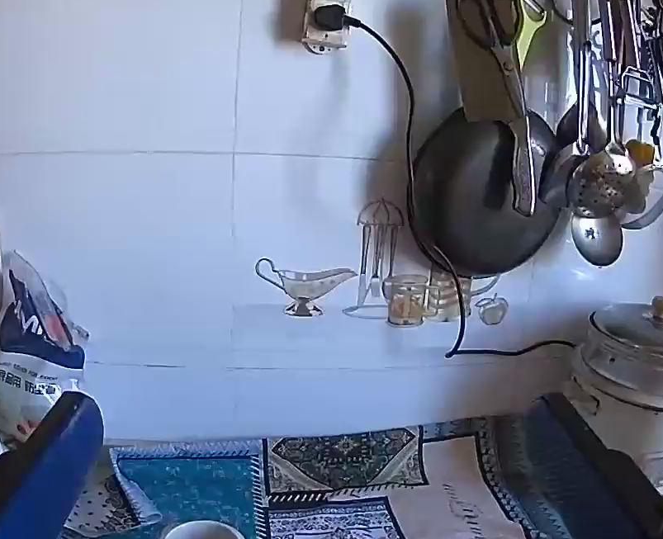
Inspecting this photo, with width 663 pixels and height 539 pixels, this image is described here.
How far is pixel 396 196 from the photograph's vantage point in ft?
2.20

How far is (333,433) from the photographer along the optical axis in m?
0.74

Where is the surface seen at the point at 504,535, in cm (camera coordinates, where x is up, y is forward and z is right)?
(-36.0, 59.1, 23.6)

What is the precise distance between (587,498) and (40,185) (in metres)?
0.69

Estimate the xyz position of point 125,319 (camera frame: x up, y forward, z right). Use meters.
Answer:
(-0.069, 0.652, -0.280)

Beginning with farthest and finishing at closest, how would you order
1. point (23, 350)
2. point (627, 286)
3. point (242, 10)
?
1. point (627, 286)
2. point (242, 10)
3. point (23, 350)

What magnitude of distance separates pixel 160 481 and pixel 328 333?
33.3 centimetres

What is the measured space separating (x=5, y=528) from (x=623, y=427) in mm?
700

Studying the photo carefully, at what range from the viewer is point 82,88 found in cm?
57.0

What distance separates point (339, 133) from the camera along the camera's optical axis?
63.9 cm

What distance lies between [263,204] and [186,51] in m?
0.22

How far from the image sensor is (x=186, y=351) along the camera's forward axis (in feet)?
2.22

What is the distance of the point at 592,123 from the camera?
0.60 m

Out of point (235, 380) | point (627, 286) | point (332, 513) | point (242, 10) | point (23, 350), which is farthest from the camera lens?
point (627, 286)

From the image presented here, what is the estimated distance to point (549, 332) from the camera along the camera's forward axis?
0.76m

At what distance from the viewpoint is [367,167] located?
65.6 centimetres

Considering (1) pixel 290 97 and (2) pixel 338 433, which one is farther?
(2) pixel 338 433

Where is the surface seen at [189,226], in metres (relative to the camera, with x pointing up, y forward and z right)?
(0.055, 0.637, -0.183)

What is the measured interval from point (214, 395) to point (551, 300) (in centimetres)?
53.4

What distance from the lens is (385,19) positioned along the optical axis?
1.995 feet

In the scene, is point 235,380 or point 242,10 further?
point 235,380

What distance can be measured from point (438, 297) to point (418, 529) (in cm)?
32.8

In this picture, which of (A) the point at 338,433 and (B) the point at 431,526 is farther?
(A) the point at 338,433
